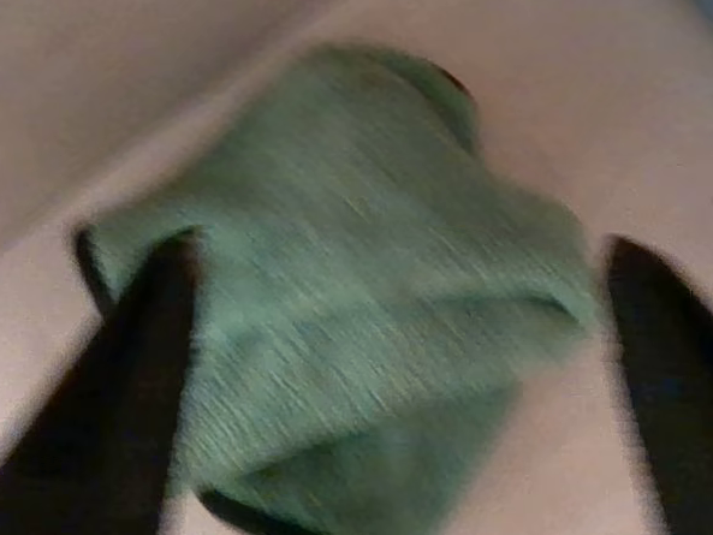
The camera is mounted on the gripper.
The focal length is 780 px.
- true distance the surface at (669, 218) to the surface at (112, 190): 19.2 centimetres
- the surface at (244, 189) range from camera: 20.5 centimetres
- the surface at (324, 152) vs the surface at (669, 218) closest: The surface at (324, 152)
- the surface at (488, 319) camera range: 19.9 centimetres
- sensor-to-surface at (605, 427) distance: 26.7 centimetres
